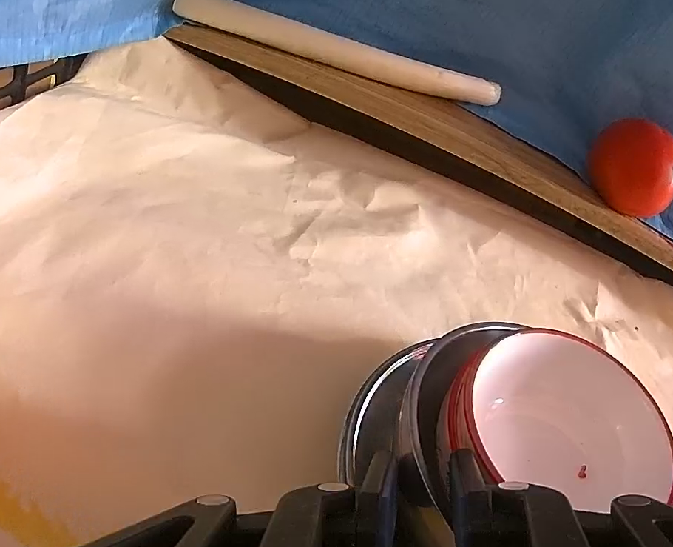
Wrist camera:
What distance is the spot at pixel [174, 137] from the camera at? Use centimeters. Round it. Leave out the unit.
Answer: 33
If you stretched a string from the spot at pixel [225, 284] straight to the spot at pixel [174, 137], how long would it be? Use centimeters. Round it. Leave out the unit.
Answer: 12
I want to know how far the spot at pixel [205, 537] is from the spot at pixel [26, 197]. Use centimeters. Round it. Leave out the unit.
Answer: 23
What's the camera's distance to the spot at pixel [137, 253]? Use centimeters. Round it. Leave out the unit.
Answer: 25
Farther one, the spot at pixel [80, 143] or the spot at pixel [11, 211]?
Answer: spot at pixel [80, 143]
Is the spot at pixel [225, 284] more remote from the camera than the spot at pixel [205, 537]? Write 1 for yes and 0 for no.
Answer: 1
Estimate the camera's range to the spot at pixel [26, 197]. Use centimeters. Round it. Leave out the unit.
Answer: 24
